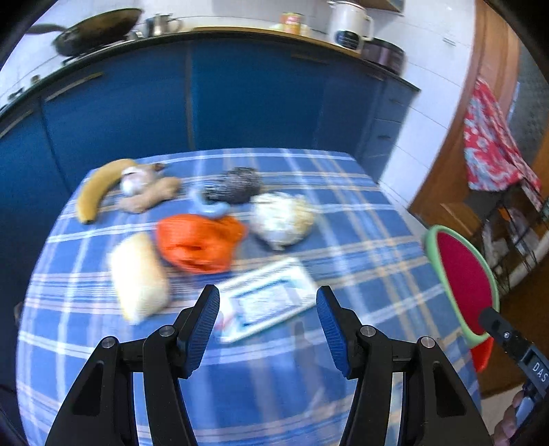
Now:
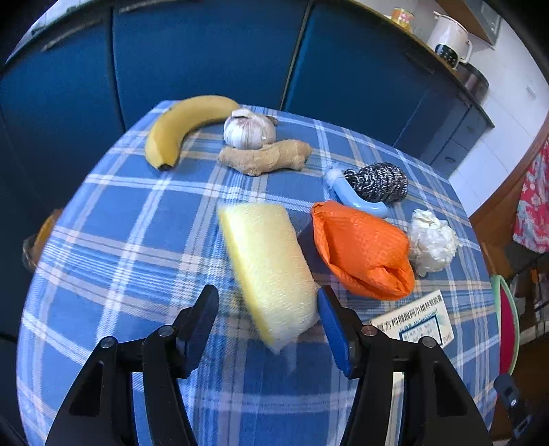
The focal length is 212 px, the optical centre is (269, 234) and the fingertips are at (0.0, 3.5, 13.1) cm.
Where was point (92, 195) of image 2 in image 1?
[51, 250]
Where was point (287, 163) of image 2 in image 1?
[160, 197]
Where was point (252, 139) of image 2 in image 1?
[137, 187]
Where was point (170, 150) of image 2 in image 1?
[90, 211]
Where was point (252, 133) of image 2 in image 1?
[136, 183]
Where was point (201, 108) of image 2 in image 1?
[108, 173]
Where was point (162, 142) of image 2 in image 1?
[84, 206]
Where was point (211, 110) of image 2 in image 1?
[116, 172]
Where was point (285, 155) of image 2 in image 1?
[157, 191]
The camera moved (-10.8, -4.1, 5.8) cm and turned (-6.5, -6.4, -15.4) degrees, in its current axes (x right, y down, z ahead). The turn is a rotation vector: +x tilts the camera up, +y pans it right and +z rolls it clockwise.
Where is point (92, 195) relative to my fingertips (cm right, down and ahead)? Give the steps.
In image 1: (51, 250)
Lens distortion: too large to triangulate
Depth by eye ≈ 14.6 cm
Right of the camera ≈ -16.7 cm
Down from the camera ≈ -3.7 cm
Offset = (right, down, depth) - fingertips = (-16.7, -3.7, 14.6) - (0.0, 3.5, 13.1) = (-16.7, -7.2, 1.5) cm
If I closed now, would that point be between the fingertips? no
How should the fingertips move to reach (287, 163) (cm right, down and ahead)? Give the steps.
In image 1: (160, 197)
Lens distortion: too large to triangulate
Depth by eye ≈ 19.2 cm
Right of the camera ≈ 1.7 cm
Down from the camera ≈ -6.7 cm
Offset = (right, down, depth) - fingertips = (1.7, -6.7, 19.2) - (0.0, 3.5, 13.1) = (1.7, -10.2, 6.1) cm
If I closed now, would that point be between the fingertips? no
